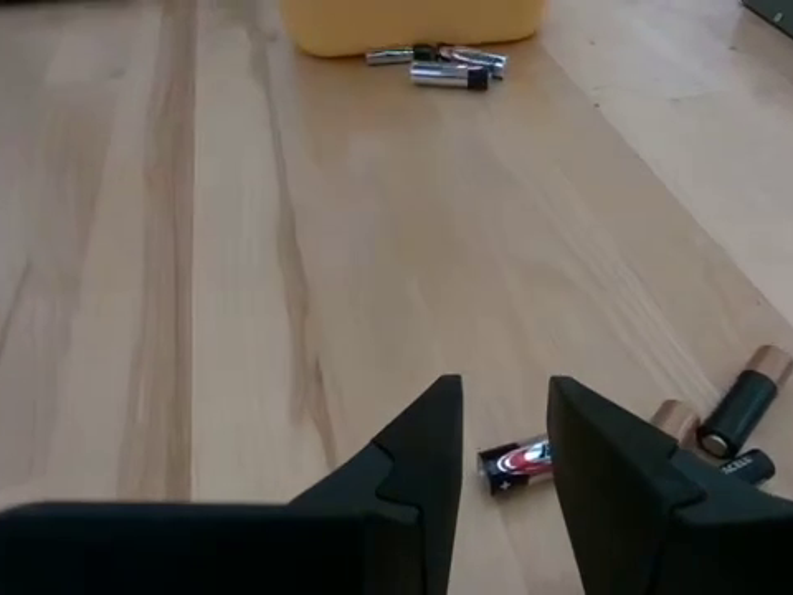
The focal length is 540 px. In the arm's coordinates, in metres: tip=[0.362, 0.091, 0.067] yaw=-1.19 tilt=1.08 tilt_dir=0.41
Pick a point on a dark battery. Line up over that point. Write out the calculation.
Dark battery: pixel (514, 463)
Spot straight below the gripper: (505, 521)
Error right in the picture ~ 0.004 m
Error up in the picture ~ 0.015 m
Picture right, in the arm's axes = (cos(yaw), sin(yaw)) = (cos(-1.19), sin(-1.19)) = (0.372, -0.928)
Picture up, in the arm's axes = (-sin(yaw), cos(yaw)) = (0.928, 0.372)
Move = error right * picture right + error up * picture up = 0.004 * (0.372, -0.928) + 0.015 * (0.928, 0.372) = (0.015, 0.002) m
Goal = tip + move = (0.362, 0.091) + (0.015, 0.002) = (0.377, 0.093) m
Distance to move = sqrt(0.015**2 + 0.002**2) = 0.015 m
Lined up already (within 0.02 m)? 0.015 < 0.02, so yes
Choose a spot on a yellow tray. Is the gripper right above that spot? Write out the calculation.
Yellow tray: pixel (339, 27)
Spot straight below the gripper: (505, 521)
Error right in the picture ~ -0.086 m
Error up in the picture ~ 0.290 m
Picture right, in the arm's axes = (cos(yaw), sin(yaw)) = (cos(-1.19), sin(-1.19)) = (0.372, -0.928)
Picture up, in the arm's axes = (-sin(yaw), cos(yaw)) = (0.928, 0.372)
Move = error right * picture right + error up * picture up = -0.086 * (0.372, -0.928) + 0.290 * (0.928, 0.372) = (0.237, 0.188) m
Goal = tip + move = (0.362, 0.091) + (0.237, 0.188) = (0.599, 0.279) m
Distance to move = sqrt(0.237**2 + 0.188**2) = 0.303 m
Lined up (within 0.02 m)? 0.303 >= 0.02, so no
